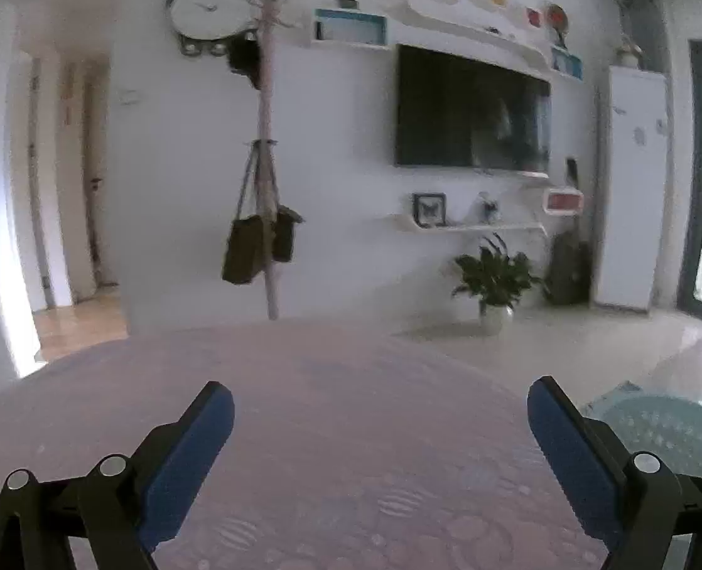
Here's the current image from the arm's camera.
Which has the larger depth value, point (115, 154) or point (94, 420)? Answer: Point (115, 154).
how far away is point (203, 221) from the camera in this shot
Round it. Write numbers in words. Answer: One hundred fifty-eight centimetres.
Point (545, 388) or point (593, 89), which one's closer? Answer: Point (545, 388).
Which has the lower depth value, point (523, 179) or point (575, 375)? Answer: Point (575, 375).
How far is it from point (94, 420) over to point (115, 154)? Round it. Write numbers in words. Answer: One hundred fifty-three centimetres.
